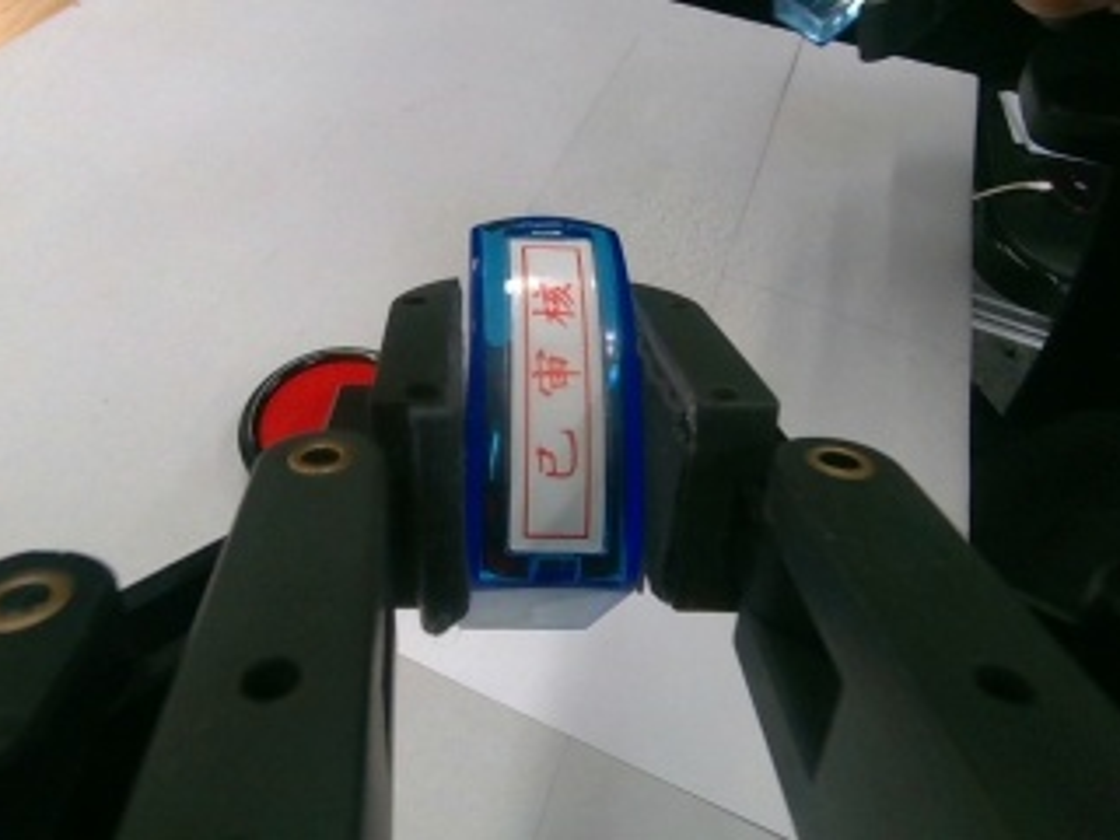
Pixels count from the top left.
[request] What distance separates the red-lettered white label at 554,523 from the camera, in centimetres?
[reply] From where the picture was taken, the red-lettered white label at 554,523 is about 10 cm away.
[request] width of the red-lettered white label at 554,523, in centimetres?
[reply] Edge to edge, the red-lettered white label at 554,523 spans 1 cm.
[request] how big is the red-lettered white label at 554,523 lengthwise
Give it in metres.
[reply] At full length, the red-lettered white label at 554,523 measures close to 0.04 m.
